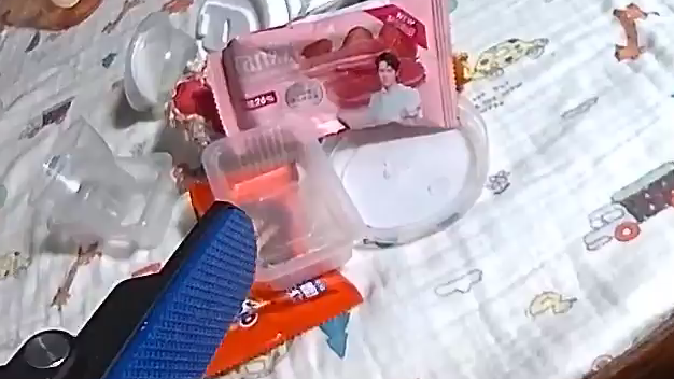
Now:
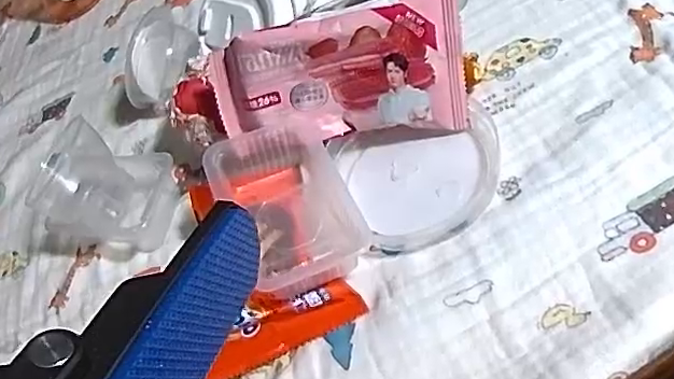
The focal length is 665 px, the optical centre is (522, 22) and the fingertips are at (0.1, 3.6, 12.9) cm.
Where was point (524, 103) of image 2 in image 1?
[513, 101]
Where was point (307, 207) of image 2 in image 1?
[302, 203]
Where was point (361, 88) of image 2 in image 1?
[354, 88]
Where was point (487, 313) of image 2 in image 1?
[476, 302]
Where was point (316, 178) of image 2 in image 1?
[311, 175]
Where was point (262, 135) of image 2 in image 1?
[258, 133]
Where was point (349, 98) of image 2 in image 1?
[342, 97]
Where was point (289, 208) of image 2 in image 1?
[285, 204]
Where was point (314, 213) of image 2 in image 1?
[310, 209]
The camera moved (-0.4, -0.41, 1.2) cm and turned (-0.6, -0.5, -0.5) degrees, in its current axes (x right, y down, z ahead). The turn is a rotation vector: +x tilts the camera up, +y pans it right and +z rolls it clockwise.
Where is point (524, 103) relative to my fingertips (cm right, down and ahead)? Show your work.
Same point in image 1: (513, 101)
Lens distortion: small
With the camera's turn undone = (513, 101) rotated by (0.6, 0.5, 0.5) degrees = (518, 94)
Disparity in y = 94 − 103 = -9 px, too small to triangulate
Depth ≈ 36.3 cm
Right of the camera = (x − centre x) × depth ÷ focal length = (524 − 522) × 36.3 ÷ 665 = 0.1 cm
Down from the camera = (y − centre y) × depth ÷ focal length = (103 − 22) × 36.3 ÷ 665 = 4.4 cm
Offset = (right, down, depth) − fingertips = (0.1, 4.4, 36.3) − (0.1, 3.6, 12.9) = (0.0, 0.8, 23.4) cm
Would the fingertips close on that exact spot? no
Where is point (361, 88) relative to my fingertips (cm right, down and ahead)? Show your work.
Same point in image 1: (354, 88)
Lens distortion: small
With the camera's turn undone = (354, 88) rotated by (0.6, 0.5, 0.5) degrees = (360, 79)
Disparity in y = 79 − 88 = -9 px, too small to triangulate
Depth ≈ 33.5 cm
Right of the camera ≈ -8.3 cm
Down from the camera ≈ 3.4 cm
Offset = (right, down, depth) − fingertips = (-8.3, 3.4, 33.5) − (0.1, 3.6, 12.9) = (-8.4, -0.2, 20.6) cm
Would the fingertips close on that exact spot? no
